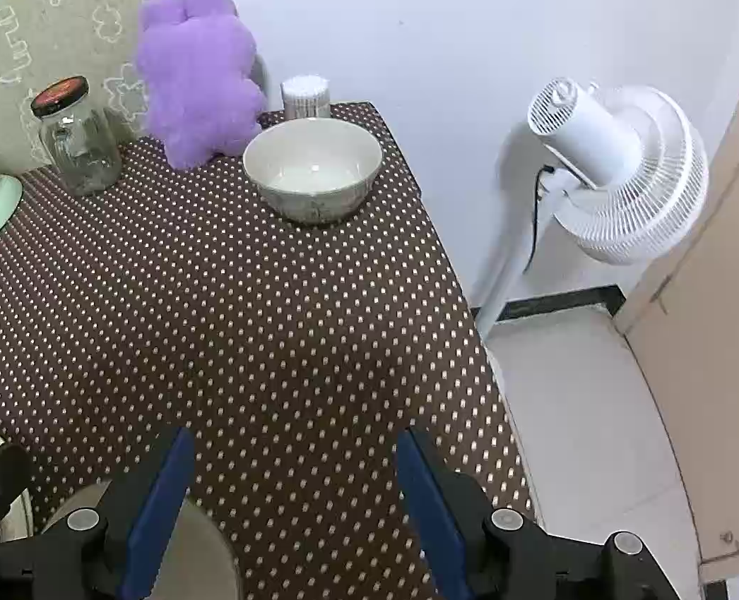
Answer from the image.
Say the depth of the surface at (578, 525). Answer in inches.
The z-distance from the camera to the surface at (578, 525) is 35.3 in.
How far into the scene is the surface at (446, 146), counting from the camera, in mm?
From where the picture was taken, the surface at (446, 146) is about 681 mm away.
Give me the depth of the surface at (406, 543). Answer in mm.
The surface at (406, 543) sits 250 mm from the camera.
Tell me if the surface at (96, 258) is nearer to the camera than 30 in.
yes
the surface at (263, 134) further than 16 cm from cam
yes
